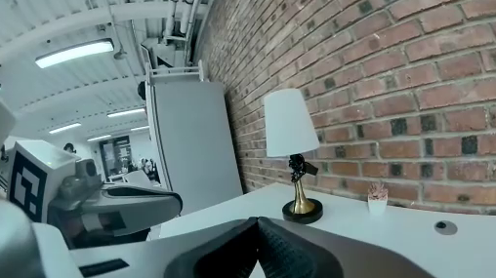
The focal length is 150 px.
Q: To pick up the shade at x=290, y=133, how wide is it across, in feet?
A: Something like 0.4 ft.
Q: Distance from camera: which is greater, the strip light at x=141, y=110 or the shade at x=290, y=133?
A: I'd go with the strip light.
